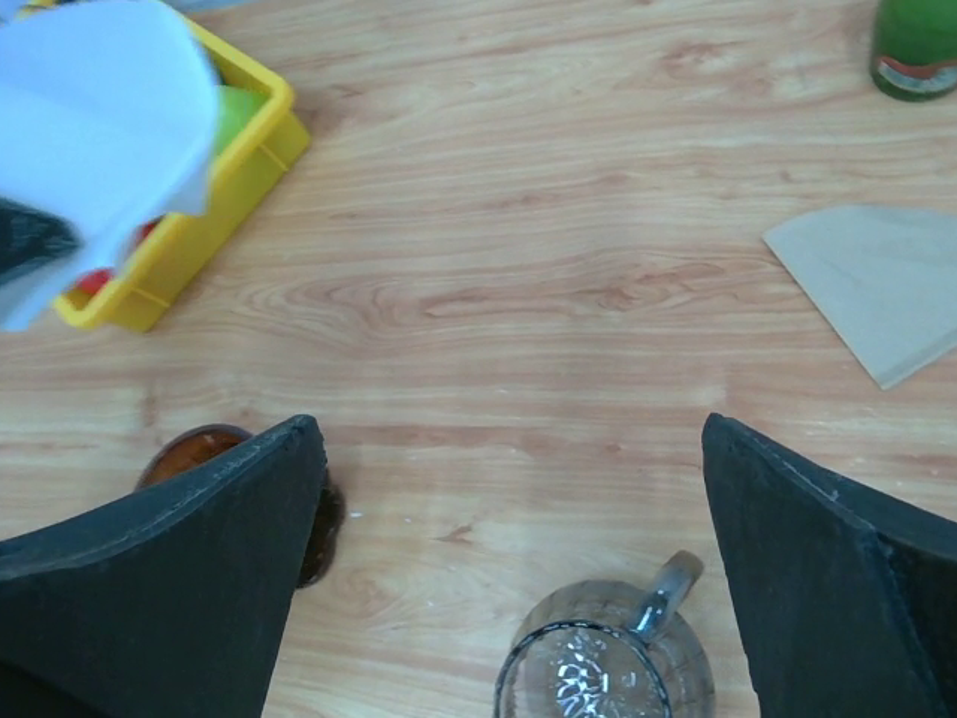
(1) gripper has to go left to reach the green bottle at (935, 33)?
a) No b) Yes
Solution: a) No
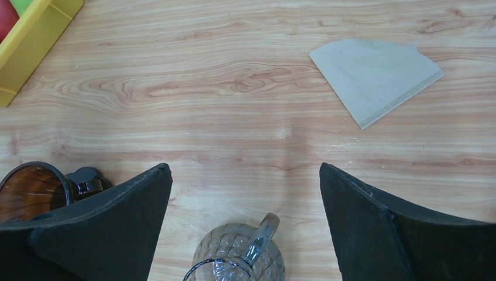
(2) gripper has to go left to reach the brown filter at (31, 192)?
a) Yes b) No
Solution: a) Yes
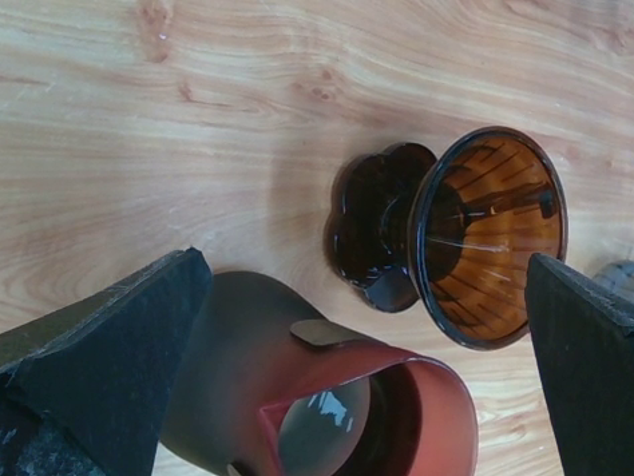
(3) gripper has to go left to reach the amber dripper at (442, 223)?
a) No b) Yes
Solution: a) No
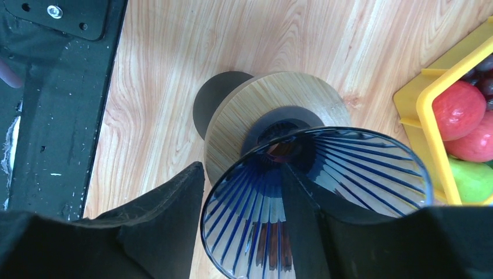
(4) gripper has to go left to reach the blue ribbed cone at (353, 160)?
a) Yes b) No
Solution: b) No
